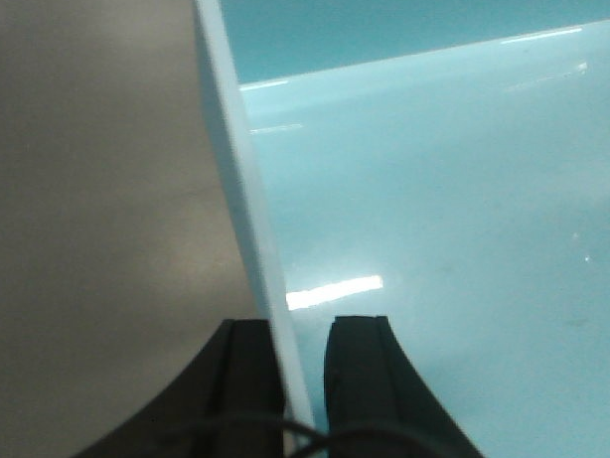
> How far from the pale blue bin at pixel (437, 212) is the spot at pixel (291, 292)?
Just about 6.8 centimeters.
> Check if the spot at pixel (404, 387) is closer to camera than the spot at pixel (471, 258). Reply YES or NO.
YES
> Need depth of the spot at pixel (412, 102) from the camera.
I'd say 20.8 centimeters.
> Estimate the real-world distance between the spot at pixel (374, 37) and the spot at pixel (471, 258).
My estimate is 9.5 centimeters.
> Estimate the camera's range to the pale blue bin at pixel (437, 212).
19.9 centimeters from the camera.
> The spot at pixel (404, 387) to the spot at pixel (412, 102), how far?
Close to 15.2 centimeters.
> does the camera sit more than 30 centimeters from the spot at pixel (601, 411)
Reply YES or NO.
NO
